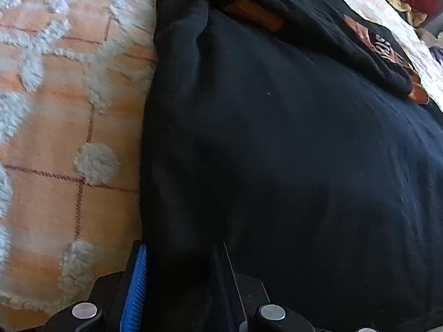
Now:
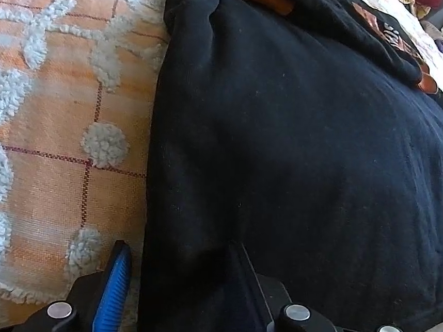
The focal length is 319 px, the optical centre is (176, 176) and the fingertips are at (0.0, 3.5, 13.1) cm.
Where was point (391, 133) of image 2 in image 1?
[377, 147]
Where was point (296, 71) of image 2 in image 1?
[282, 88]
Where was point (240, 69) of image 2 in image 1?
[226, 89]
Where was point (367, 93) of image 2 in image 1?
[354, 107]
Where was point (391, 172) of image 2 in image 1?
[377, 185]
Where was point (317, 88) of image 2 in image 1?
[303, 105]
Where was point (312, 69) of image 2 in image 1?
[299, 86]
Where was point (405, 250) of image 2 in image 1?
[392, 261]
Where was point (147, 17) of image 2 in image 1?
[138, 39]
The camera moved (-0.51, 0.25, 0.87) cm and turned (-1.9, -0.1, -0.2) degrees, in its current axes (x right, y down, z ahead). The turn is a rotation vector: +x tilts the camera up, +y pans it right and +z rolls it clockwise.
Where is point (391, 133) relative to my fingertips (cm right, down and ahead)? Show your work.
Same point in image 1: (377, 147)
Lens distortion: too large to triangulate
Depth by eye ≈ 17.4 cm
Right of the camera ≈ 14.1 cm
Down from the camera ≈ -2.8 cm
Offset = (right, down, depth) − fingertips = (14.1, -2.8, 17.4) − (0.0, 3.5, 13.1) = (14.1, -6.3, 4.3) cm
Between the fingers? no
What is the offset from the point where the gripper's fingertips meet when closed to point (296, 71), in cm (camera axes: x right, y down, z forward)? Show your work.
Same point in image 1: (282, 88)
Lens distortion: too large to triangulate
Depth by eye ≈ 16.1 cm
Right of the camera ≈ 6.6 cm
Down from the camera ≈ -5.8 cm
Offset = (right, down, depth) − fingertips = (6.6, -5.8, 16.1) − (0.0, 3.5, 13.1) = (6.6, -9.3, 3.0) cm
Between the fingers? no
